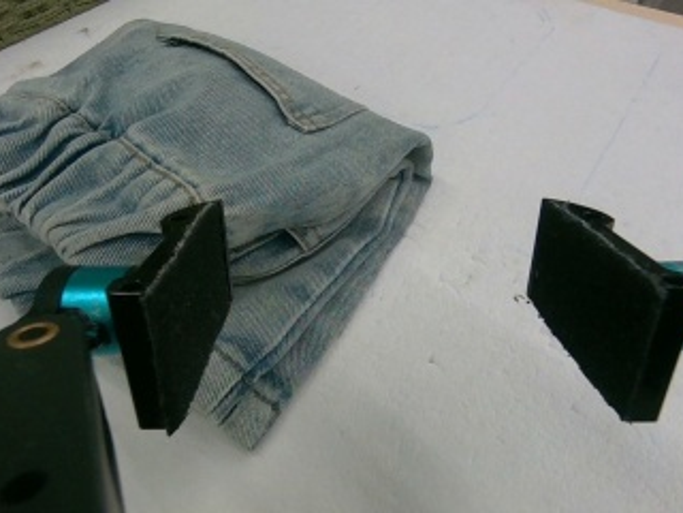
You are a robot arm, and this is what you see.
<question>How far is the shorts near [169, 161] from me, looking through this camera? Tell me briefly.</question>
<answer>The camera is separated from the shorts near [169, 161] by 170 millimeters.</answer>
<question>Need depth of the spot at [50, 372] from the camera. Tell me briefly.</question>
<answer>The spot at [50, 372] lies at roughly 62 millimeters from the camera.</answer>
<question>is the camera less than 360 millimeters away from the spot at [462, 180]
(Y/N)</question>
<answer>Y</answer>
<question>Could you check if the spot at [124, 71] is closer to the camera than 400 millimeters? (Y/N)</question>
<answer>Y</answer>
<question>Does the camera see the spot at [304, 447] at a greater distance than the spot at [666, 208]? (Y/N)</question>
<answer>N</answer>
